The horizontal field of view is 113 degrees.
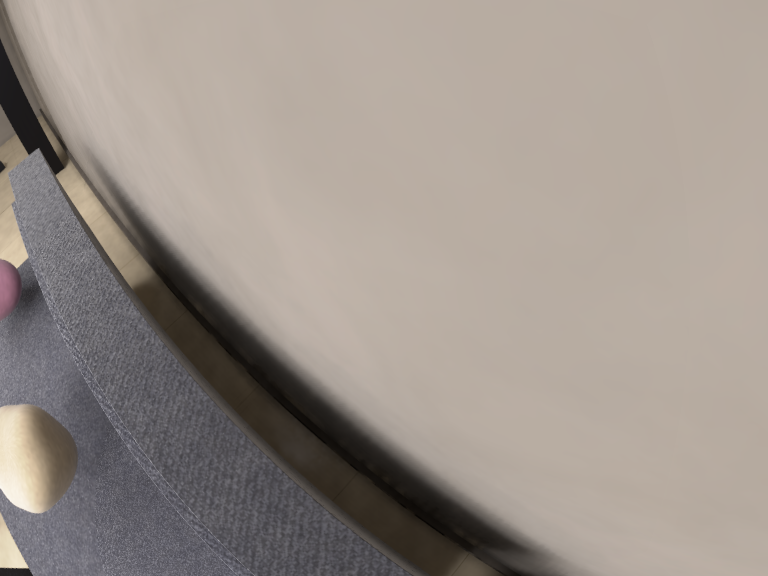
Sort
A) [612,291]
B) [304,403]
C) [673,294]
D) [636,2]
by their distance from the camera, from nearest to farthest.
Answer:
[636,2]
[673,294]
[612,291]
[304,403]

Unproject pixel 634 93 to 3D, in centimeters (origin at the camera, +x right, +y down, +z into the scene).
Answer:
(9.0, -7.0, 10.8)

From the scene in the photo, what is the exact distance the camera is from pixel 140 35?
313 millimetres

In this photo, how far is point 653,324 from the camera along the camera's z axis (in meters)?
0.167

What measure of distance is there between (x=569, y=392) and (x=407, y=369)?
205 mm

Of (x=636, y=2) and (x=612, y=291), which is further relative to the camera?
(x=612, y=291)

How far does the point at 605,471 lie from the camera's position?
11.41 inches

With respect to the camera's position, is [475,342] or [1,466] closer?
[475,342]

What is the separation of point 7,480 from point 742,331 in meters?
1.248

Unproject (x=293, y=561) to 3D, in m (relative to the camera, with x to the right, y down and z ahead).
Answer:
(-0.151, 0.457, 0.527)

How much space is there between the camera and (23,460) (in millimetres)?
562

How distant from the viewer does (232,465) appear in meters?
0.609

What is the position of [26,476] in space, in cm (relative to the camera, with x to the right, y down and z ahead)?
(-82.9, 43.7, 55.4)

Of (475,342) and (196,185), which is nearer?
(475,342)

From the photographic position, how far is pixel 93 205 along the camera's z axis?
2283 mm

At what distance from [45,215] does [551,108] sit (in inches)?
55.32

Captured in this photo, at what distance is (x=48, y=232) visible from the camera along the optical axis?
2.861ft

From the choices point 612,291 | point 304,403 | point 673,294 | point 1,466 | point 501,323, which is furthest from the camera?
point 304,403

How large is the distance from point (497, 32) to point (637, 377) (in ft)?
0.662

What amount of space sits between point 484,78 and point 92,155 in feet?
5.895

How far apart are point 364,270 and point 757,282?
11.25 inches

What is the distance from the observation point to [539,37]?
117mm

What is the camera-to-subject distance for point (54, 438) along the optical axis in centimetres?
66.2
